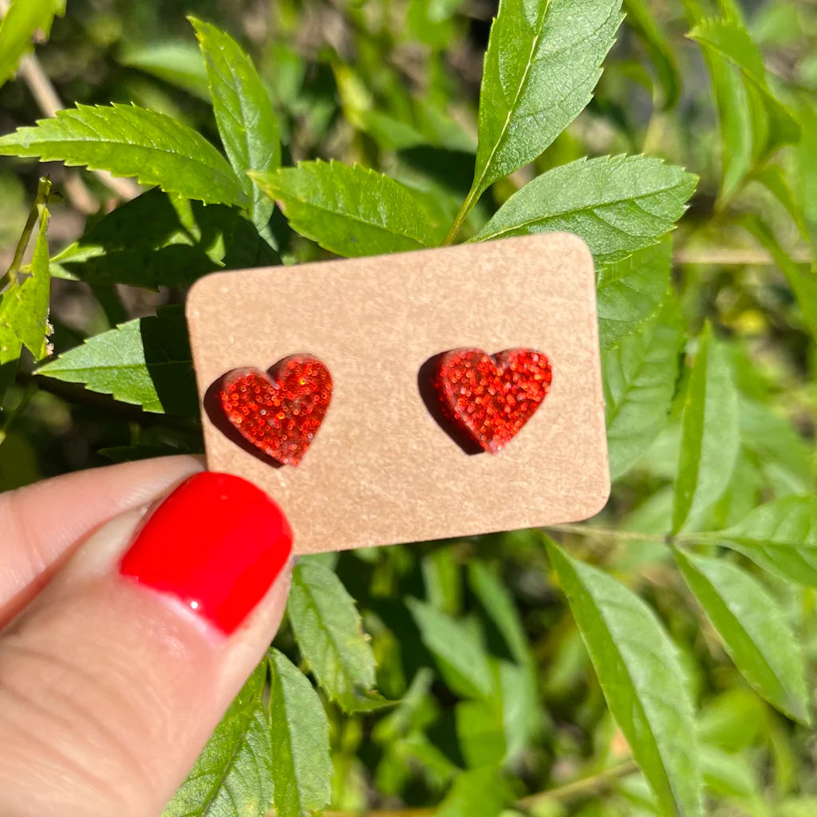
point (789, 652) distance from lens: 14.3 cm
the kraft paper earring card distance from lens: 13.0 cm
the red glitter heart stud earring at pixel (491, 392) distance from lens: 12.7 cm
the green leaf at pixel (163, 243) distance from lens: 13.9 cm
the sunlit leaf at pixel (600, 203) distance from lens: 12.5 cm
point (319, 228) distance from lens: 11.7 cm
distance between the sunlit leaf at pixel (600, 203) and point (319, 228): 3.1 cm
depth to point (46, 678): 11.8 cm
